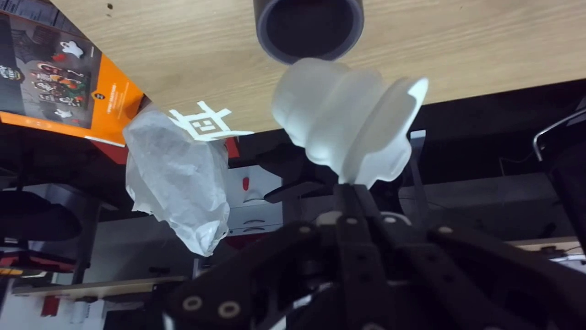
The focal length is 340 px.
> What is the distance between point (174,187) and point (52,307), measured point to point? Measure in millimeters. No need to be exact.
Close to 2554 mm.
> what depth is point (174,187) at
Measure in millimeters. No need to be exact.
Around 701 mm.
> Would you say point (168,31) sits under 700 mm away from the camera?
Yep.
> Is point (470,176) or is point (370,213) the farther one from the camera?
Point (470,176) is more distant.
> How far is point (546,283) from where the picture was taken? Measure in millimeters. No need to be exact.
Roughly 94 mm from the viewpoint.
